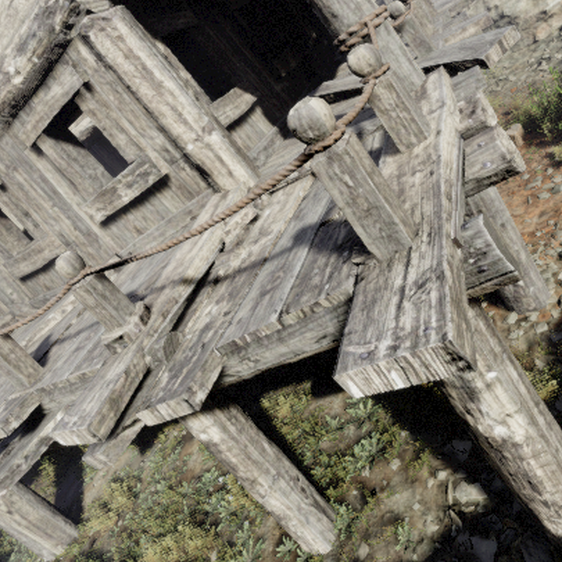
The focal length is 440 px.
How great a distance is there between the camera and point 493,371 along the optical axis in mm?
2295

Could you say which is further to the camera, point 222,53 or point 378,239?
point 222,53

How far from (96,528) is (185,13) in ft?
24.0

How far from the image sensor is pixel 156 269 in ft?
14.8

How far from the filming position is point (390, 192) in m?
2.05

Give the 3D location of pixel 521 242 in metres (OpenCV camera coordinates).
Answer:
(2.33, -0.39, 4.30)

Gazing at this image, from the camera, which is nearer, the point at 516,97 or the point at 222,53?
the point at 222,53

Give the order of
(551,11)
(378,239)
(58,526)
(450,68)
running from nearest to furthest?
(378,239), (450,68), (58,526), (551,11)

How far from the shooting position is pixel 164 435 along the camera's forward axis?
24.6 feet

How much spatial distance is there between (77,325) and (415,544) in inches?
150

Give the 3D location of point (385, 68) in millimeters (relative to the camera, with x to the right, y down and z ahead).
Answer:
(642, -1319, 2661)

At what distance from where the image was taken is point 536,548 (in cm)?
317

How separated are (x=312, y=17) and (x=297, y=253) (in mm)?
10284

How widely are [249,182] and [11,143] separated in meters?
3.26

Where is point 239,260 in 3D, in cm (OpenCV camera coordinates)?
(-36, -19, 380)

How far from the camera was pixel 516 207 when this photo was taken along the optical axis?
592cm

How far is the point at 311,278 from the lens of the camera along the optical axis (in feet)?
8.42

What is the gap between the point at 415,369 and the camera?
1.54 metres

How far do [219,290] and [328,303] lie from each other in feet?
4.79

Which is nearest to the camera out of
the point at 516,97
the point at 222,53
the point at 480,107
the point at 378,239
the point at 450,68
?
the point at 378,239

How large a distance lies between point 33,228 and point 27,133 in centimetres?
158

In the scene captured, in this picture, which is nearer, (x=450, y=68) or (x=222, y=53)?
(x=450, y=68)

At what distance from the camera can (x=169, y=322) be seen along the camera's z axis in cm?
334
